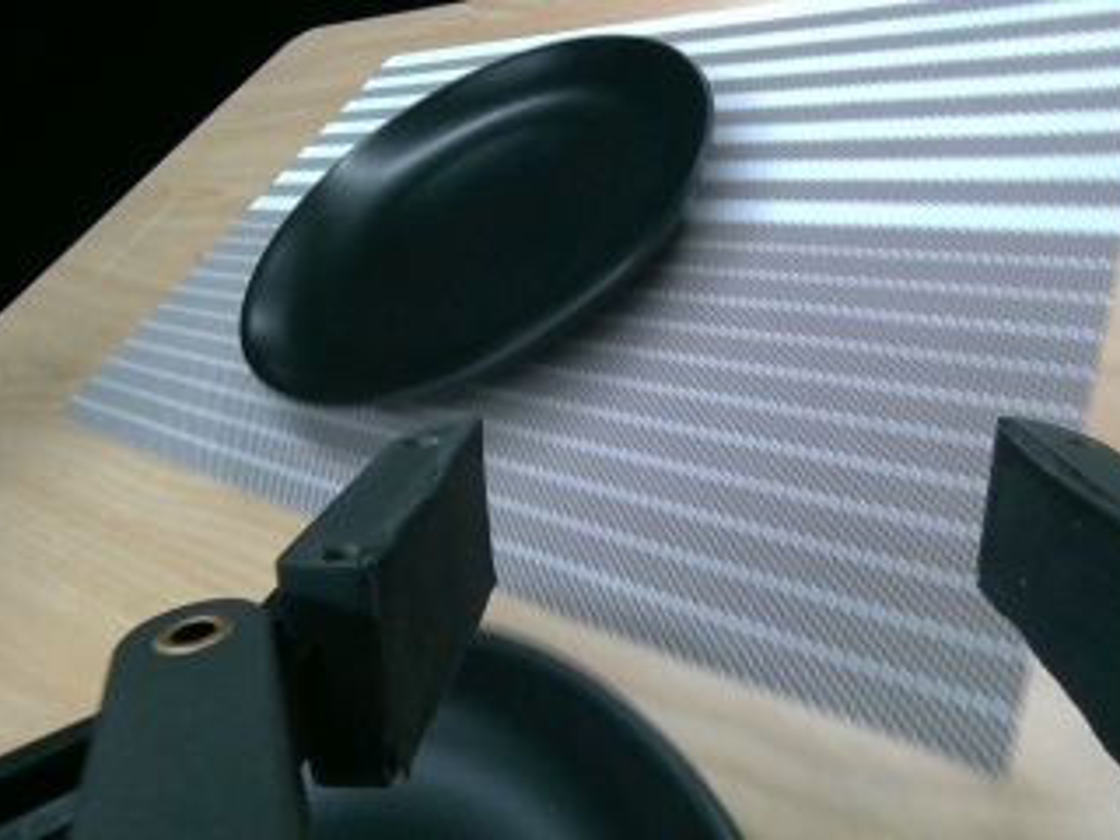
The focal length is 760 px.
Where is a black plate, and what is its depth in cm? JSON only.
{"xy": [477, 208], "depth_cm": 33.8}
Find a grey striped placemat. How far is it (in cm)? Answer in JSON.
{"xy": [880, 351], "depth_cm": 22.2}
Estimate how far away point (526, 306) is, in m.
0.28
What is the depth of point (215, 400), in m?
0.35
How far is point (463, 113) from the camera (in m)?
0.37
